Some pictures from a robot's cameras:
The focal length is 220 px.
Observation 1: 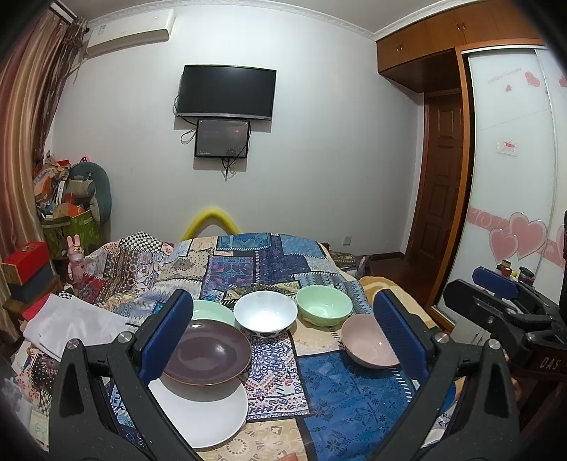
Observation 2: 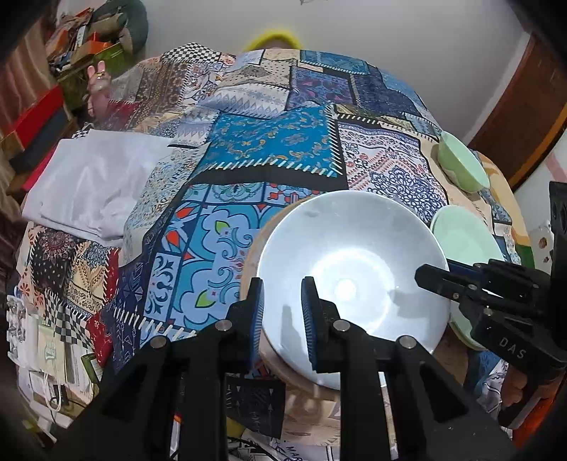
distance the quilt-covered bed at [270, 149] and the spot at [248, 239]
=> 0.13 metres
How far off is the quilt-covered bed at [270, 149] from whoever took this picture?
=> 0.25 metres
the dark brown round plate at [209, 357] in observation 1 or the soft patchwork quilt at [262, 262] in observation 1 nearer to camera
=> the dark brown round plate
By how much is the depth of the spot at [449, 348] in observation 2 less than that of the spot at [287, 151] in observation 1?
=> 1.47 metres
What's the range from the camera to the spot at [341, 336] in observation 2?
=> 0.07 metres
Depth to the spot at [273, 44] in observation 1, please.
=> 1.29 metres
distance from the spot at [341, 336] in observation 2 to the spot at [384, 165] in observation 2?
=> 0.28 metres
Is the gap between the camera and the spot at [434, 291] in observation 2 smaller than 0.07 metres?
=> no
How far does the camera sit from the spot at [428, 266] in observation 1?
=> 1.85 metres
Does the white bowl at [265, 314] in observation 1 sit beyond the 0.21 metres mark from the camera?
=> yes
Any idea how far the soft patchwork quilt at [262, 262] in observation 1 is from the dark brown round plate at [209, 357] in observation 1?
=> 0.53 metres
